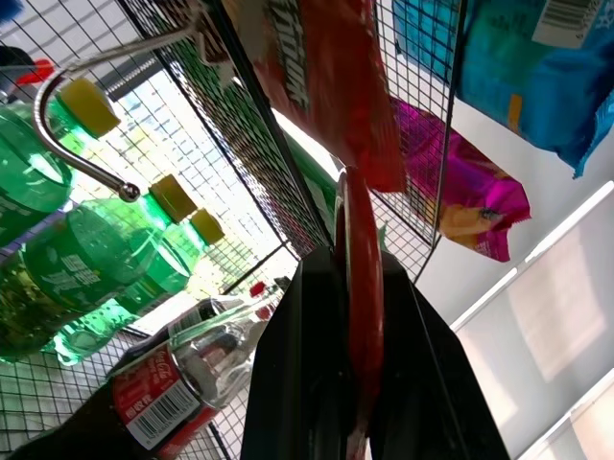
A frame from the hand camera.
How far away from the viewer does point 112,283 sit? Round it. 24 cm
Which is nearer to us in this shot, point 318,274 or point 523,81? point 318,274
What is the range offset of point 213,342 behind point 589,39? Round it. 5 cm
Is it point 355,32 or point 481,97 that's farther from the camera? point 481,97
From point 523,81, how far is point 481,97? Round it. 3 cm
